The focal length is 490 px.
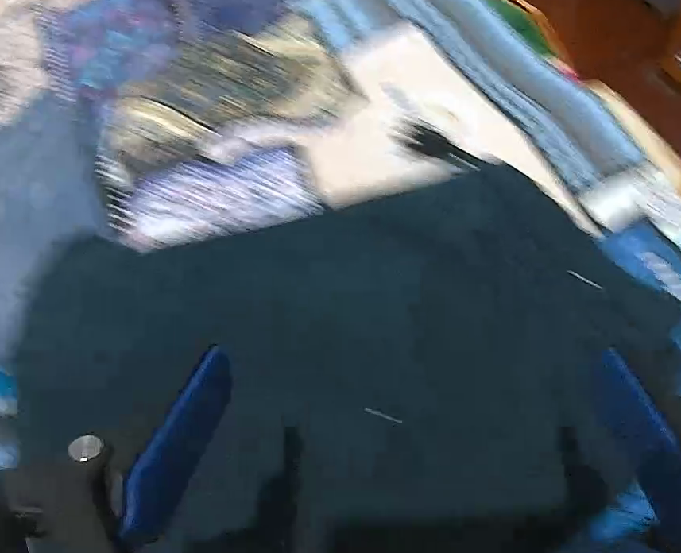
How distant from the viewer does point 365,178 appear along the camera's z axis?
374 mm

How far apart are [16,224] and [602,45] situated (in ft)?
5.134

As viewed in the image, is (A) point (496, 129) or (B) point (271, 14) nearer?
(A) point (496, 129)

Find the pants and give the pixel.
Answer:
[333,322]

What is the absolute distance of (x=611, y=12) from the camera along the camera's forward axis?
4.396 ft

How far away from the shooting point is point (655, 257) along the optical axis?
277 millimetres

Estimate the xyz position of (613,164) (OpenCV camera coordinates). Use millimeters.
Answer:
(204, -81, 319)

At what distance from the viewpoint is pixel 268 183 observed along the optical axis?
0.379 meters

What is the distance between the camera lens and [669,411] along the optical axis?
2.76 inches

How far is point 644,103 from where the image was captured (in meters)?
1.117

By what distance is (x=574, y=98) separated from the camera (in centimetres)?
35.5

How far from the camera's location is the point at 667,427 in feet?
0.220

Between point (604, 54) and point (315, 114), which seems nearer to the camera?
point (315, 114)

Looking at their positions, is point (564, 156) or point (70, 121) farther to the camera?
point (70, 121)

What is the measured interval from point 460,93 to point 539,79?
0.076 m

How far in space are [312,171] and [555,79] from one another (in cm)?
23.0

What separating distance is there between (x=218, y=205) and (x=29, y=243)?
7.11 inches

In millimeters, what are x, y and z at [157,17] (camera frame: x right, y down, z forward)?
(-256, -330, 551)
